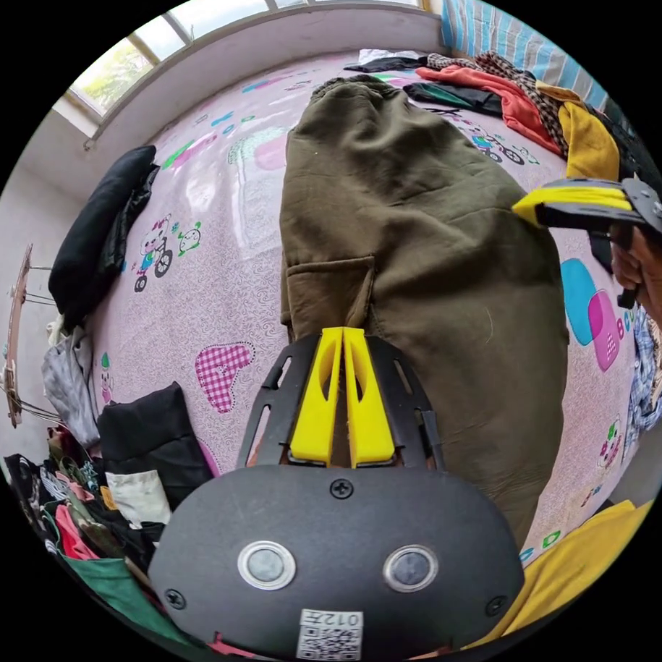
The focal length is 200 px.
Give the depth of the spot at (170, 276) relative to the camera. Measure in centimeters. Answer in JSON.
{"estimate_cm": 28}
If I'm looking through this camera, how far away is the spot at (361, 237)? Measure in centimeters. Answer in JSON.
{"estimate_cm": 17}
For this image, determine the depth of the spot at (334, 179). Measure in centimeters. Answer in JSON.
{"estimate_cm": 18}
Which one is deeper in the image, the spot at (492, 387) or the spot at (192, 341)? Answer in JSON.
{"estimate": "spot at (192, 341)"}
